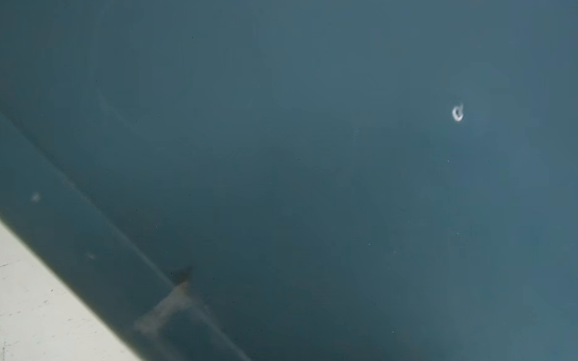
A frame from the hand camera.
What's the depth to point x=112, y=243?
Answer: 84 mm.
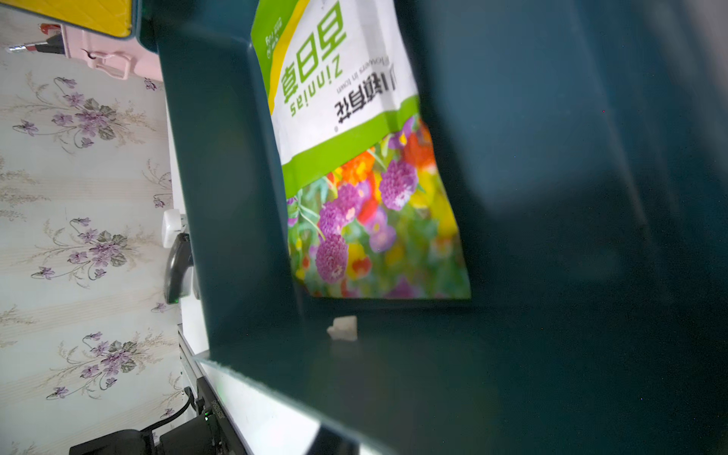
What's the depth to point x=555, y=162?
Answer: 68 mm.
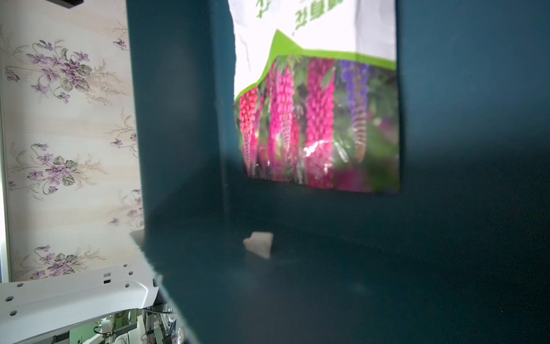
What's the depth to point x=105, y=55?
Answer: 504 mm.
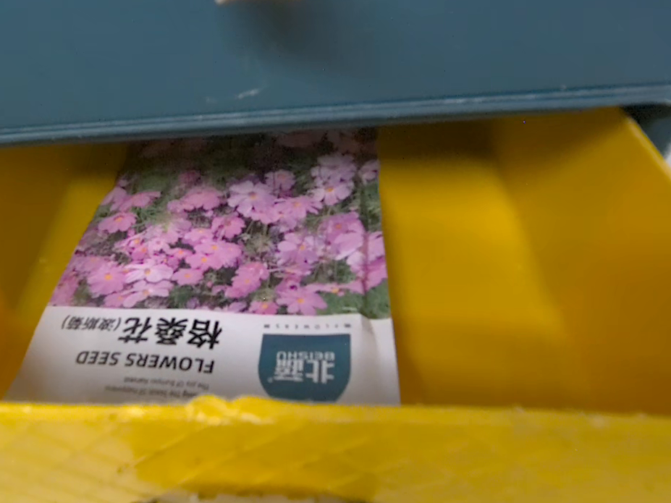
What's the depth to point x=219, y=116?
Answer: 106 mm.
